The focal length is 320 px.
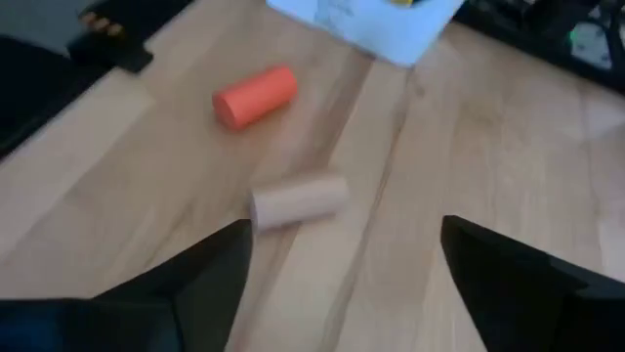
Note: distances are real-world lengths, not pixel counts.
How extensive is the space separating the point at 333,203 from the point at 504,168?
180 millimetres

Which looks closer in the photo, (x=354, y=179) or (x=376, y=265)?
(x=376, y=265)

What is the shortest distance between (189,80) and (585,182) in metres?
0.372

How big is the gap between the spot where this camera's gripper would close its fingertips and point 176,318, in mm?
63

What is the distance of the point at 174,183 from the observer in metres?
0.208

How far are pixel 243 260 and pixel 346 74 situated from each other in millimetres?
243

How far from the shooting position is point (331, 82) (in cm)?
28.9

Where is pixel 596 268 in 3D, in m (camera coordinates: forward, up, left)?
(0.251, -0.072, -0.225)

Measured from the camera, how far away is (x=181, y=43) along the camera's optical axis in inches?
10.69

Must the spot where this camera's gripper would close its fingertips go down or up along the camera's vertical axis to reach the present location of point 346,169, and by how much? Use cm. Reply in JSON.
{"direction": "up", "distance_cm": 2.5}

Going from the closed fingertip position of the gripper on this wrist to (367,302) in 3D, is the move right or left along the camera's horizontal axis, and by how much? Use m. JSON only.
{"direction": "right", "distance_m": 0.022}

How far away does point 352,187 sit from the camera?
237 mm

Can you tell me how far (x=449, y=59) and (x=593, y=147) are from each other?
0.577 feet

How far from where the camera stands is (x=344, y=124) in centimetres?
26.6

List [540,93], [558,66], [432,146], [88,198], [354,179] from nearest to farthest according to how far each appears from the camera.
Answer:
[88,198]
[354,179]
[432,146]
[540,93]
[558,66]

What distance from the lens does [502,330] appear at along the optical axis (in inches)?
2.88

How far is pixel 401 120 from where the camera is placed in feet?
0.935

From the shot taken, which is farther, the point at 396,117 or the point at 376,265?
the point at 396,117

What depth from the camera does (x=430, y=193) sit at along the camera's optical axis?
25.1 centimetres

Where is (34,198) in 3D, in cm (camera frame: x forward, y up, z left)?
(18.4, -1.2, 16.5)

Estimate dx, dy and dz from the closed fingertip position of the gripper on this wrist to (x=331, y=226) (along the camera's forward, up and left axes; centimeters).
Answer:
(10.8, -1.4, -0.1)

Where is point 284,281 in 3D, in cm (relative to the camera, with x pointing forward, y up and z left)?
(19.3, -6.3, 1.9)

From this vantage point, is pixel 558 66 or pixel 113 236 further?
pixel 558 66

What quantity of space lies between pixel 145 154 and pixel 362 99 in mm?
184

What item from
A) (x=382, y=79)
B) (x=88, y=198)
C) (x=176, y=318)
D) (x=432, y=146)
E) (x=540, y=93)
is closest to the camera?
(x=176, y=318)

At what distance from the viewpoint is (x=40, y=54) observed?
0.230 m

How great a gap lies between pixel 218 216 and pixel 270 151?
63mm
